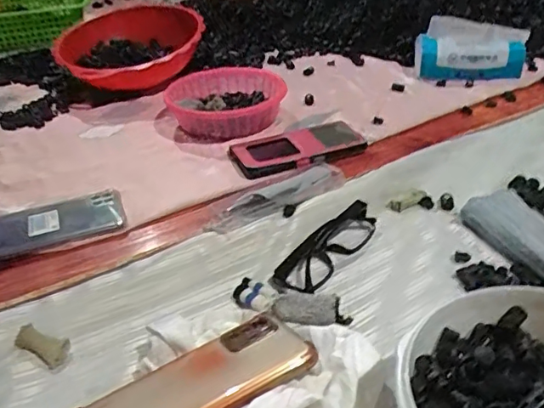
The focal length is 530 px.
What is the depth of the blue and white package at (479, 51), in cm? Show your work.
Endpoints: (415, 46), (526, 53)
Physical size ≈ 17.7 cm
Size in pixels = √((526 - 415)² + (53 - 46)²) = 111 px
Depth = focal length · physical size / size in pixels = 530 · 17.7 / 111 = 84.5 cm
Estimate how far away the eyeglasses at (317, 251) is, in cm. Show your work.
Endpoints: (278, 288), (367, 204)
Physical size ≈ 11.4 cm
Size in pixels = √((367 - 278)² + (288 - 204)²) = 122 px
Depth = focal length · physical size / size in pixels = 530 · 11.4 / 122 = 49.5 cm
